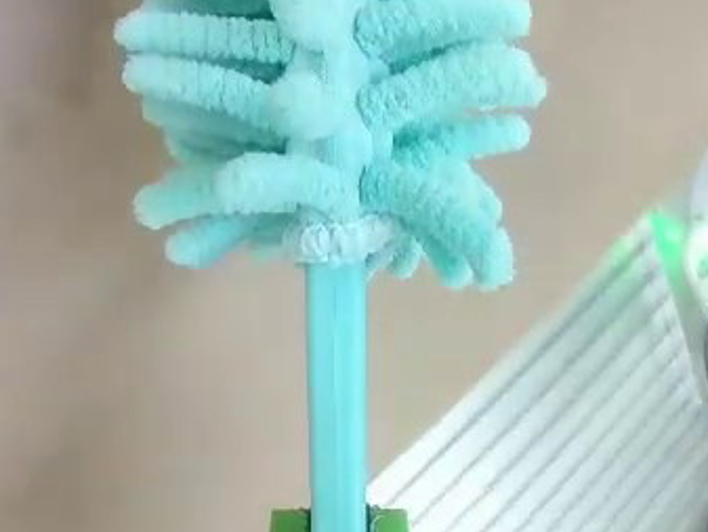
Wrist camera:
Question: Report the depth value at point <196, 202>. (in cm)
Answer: That's 12.2 cm.

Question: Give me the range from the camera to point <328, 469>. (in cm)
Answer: Approximately 13.2 cm.

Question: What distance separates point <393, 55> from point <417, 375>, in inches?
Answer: Close to 8.9 in.

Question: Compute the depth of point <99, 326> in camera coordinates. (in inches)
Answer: I'd say 10.0 in.

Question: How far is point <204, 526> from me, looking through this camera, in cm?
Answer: That's 28.5 cm.

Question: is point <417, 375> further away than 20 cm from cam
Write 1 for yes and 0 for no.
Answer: 1

